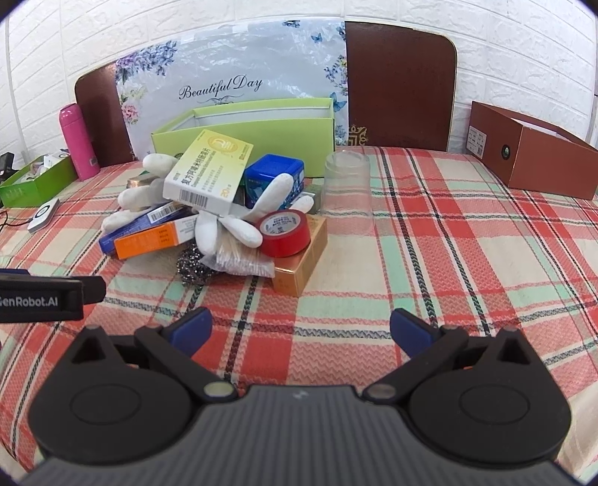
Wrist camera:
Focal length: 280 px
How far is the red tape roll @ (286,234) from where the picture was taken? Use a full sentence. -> The range from the camera to the red tape roll @ (286,234) is 22.6 centimeters.
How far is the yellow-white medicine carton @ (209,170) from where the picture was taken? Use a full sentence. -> The range from the camera to the yellow-white medicine carton @ (209,170) is 25.4 centimeters.
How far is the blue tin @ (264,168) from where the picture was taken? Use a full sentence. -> The range from the camera to the blue tin @ (264,168) is 30.2 centimeters.
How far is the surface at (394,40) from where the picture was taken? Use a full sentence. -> The range from the camera to the surface at (394,40) is 37.9 centimeters.
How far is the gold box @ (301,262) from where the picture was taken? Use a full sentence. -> The range from the camera to the gold box @ (301,262) is 22.8 centimeters.
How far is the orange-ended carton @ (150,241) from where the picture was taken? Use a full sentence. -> The range from the camera to the orange-ended carton @ (150,241) is 20.2 centimeters.
